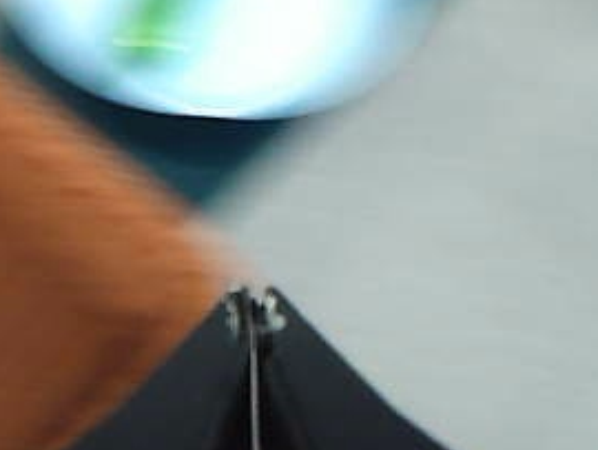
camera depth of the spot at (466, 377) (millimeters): 460
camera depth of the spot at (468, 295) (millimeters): 477
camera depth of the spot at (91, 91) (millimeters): 505
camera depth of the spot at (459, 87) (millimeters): 529
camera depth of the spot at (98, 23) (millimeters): 524
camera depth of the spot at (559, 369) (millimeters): 465
